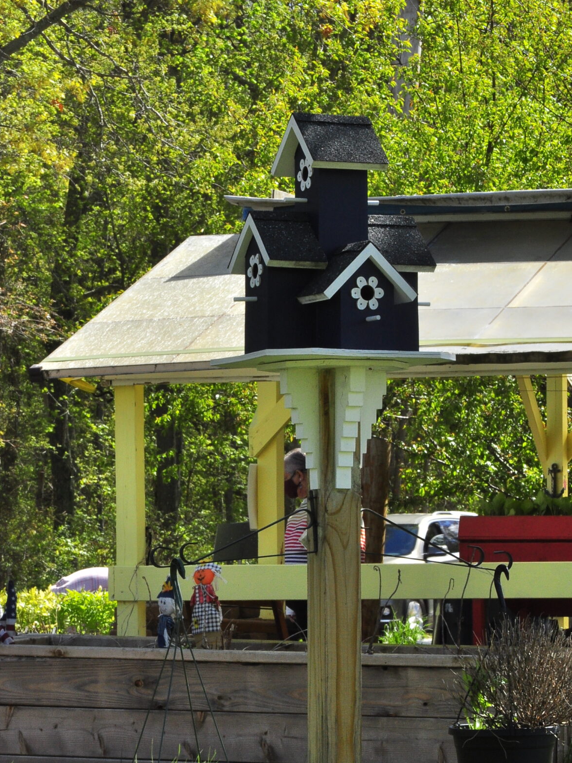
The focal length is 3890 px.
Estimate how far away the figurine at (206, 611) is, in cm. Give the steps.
Edges: (204, 564), (207, 648)
True size ≈ 31.6 cm
Size in pixels = √((207 - 204)² + (648 - 564)²) = 84 px
Depth = focal length × true size / size in pixels = 3890 × 31.6 / 84 = 1463.4 cm
